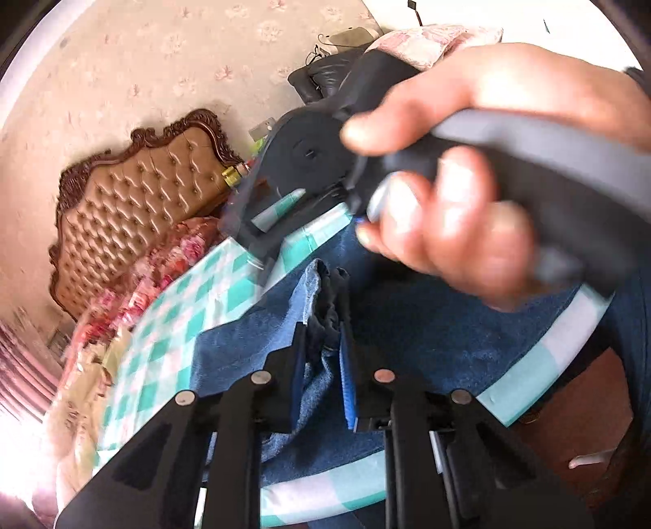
**Could you check which is nearer to the camera, the tufted brown headboard at [138, 203] or the floral bed at [162, 260]?
A) the floral bed
B) the tufted brown headboard**
A) the floral bed

**Estimate depth: point [320, 112].
A) 0.102 meters
B) 0.153 meters**
A) 0.102 meters

**Is point [185, 238] or is point [255, 134] the farther one from the camera?
A) point [185, 238]
B) point [255, 134]**
B) point [255, 134]

**Does the camera see point [457, 313] at a greater distance than point [285, 440]?
A) No
B) Yes**
B) Yes

**Which sits further from the lens, point [237, 106] or point [202, 268]?
A) point [202, 268]
B) point [237, 106]**
B) point [237, 106]

